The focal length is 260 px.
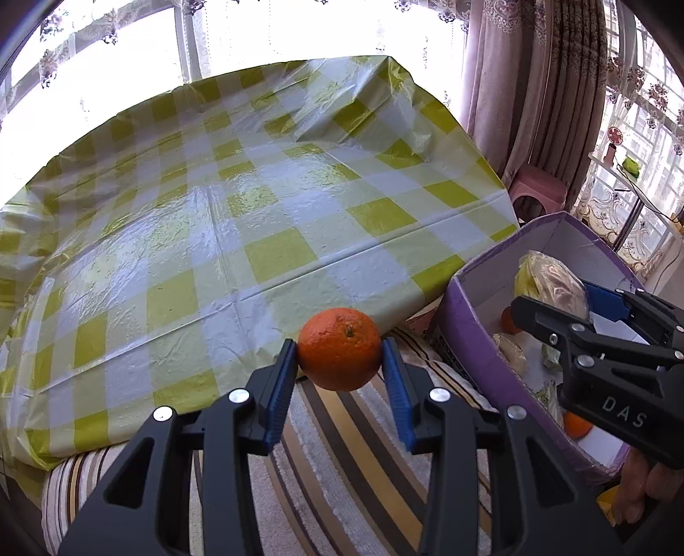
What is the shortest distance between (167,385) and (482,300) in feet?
1.173

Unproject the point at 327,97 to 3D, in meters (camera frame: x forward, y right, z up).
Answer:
(0.405, -0.025, 0.343)

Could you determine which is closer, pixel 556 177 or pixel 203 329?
pixel 203 329

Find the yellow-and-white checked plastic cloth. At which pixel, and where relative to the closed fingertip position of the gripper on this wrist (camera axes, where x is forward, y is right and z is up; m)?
[240,223], offset (0.140, -0.111, 0.099)

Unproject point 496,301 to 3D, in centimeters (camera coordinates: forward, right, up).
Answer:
(32.5, 21.9, -2.8)

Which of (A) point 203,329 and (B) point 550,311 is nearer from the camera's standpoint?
(B) point 550,311

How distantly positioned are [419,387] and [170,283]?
0.768 ft

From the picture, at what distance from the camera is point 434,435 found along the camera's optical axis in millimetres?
63

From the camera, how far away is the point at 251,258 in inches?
9.16

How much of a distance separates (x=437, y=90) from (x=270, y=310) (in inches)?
41.70

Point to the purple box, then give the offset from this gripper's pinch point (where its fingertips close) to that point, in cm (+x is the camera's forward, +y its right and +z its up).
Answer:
(470, 342), offset (5.4, 10.2, -1.3)

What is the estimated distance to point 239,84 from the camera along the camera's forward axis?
0.464 m

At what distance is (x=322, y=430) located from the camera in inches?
5.24

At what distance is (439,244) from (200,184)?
1.137 feet

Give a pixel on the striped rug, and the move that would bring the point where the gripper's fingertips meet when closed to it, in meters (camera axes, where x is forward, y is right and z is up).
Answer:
[342, 462], offset (-0.015, 0.001, -0.060)

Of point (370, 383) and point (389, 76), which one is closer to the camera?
point (370, 383)

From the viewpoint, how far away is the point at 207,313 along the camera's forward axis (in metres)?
0.193

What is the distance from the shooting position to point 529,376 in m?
0.247

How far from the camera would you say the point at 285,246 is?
241 mm

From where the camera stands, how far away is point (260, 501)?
0.305 ft
